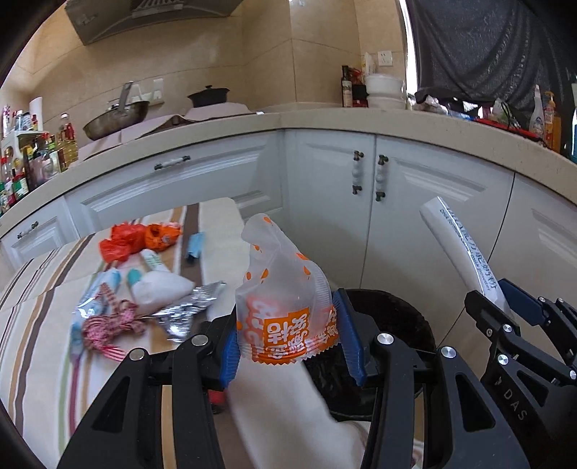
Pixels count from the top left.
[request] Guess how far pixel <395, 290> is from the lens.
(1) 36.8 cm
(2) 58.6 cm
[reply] 2
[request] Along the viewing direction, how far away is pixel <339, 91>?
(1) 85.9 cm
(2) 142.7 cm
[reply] 1
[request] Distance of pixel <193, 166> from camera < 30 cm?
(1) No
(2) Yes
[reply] 1
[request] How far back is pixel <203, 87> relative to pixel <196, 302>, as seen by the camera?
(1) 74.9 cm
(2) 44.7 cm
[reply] 1
